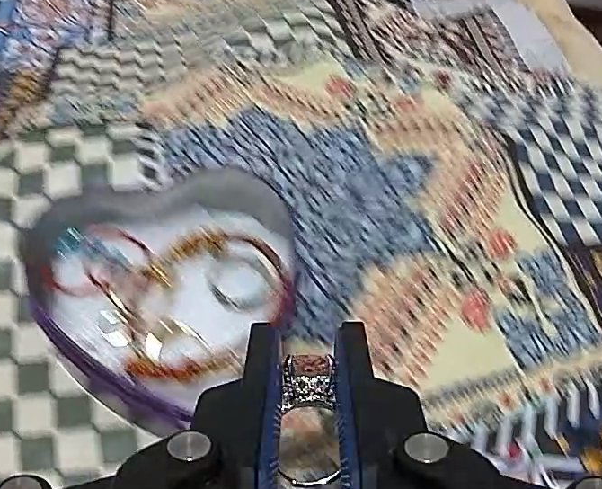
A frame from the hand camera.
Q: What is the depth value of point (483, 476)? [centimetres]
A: 7.4 centimetres
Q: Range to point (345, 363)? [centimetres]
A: 10.8 centimetres
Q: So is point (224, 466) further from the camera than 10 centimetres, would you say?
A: no
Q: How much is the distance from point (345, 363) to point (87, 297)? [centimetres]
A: 11.4 centimetres
